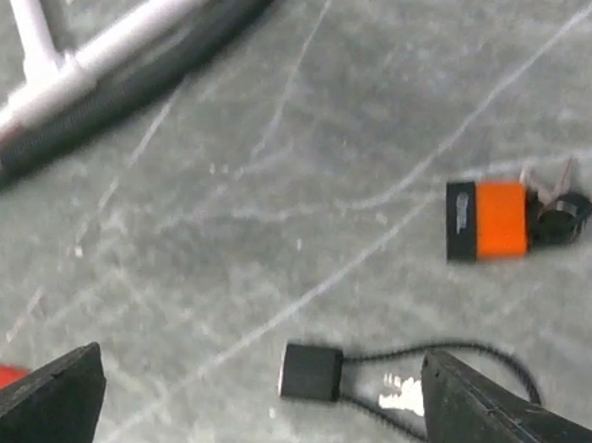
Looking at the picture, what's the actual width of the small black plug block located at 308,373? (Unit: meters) About 0.035 meters, judging by the image.
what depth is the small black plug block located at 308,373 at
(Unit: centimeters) Approximately 33.4 centimeters.
